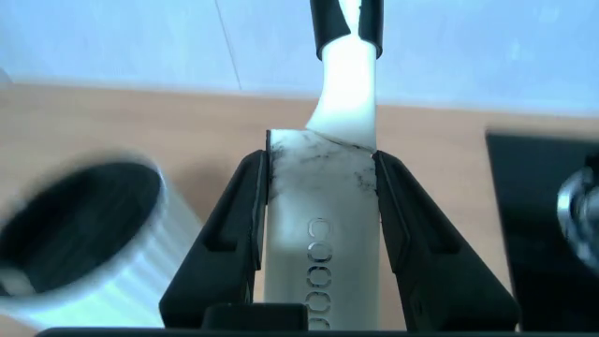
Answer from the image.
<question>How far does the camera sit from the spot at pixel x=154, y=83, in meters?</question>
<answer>I'd estimate 0.726 meters.</answer>
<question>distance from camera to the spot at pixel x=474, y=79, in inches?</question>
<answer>Approximately 19.5 inches.</answer>
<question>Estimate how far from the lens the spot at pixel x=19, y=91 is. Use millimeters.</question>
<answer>I'd estimate 900 millimeters.</answer>
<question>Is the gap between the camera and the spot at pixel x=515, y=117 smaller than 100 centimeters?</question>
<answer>yes</answer>
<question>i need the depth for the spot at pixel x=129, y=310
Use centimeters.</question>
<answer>Its depth is about 25.6 centimeters.</answer>
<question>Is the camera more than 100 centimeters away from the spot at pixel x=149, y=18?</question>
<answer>no</answer>
